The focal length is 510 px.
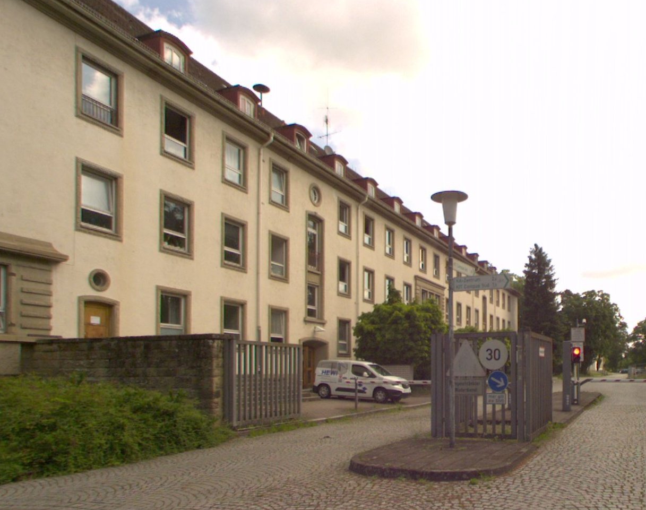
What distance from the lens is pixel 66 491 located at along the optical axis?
757 cm

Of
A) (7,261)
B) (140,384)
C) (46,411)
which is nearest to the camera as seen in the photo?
(46,411)

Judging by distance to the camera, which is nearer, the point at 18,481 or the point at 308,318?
the point at 18,481

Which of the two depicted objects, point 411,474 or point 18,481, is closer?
point 411,474

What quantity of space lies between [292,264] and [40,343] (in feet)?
41.7

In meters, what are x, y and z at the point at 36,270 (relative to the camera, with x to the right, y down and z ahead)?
(-7.90, 0.69, 17.54)

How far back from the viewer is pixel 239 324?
79.0 ft

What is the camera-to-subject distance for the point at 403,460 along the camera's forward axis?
7.03m

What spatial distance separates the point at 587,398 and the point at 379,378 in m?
9.13

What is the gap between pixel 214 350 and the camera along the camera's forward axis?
1327cm

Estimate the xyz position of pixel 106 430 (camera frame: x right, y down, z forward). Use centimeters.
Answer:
(-384, 321, 1024)

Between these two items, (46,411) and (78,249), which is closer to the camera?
(46,411)

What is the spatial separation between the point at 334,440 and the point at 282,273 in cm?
1662

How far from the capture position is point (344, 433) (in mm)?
11961

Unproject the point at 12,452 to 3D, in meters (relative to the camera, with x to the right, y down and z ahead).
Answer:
(-4.91, 3.25, 9.39)

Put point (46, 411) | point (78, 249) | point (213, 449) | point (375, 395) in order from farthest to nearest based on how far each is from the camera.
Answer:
point (375, 395), point (78, 249), point (213, 449), point (46, 411)

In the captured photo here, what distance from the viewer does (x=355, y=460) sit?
725 cm

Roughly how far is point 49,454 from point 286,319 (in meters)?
17.5

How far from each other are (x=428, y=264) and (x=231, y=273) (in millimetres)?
22176

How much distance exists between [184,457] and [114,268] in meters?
10.7

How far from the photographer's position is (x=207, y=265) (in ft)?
75.1

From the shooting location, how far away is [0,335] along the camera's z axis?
53.6 feet

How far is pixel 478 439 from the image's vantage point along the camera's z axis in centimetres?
894
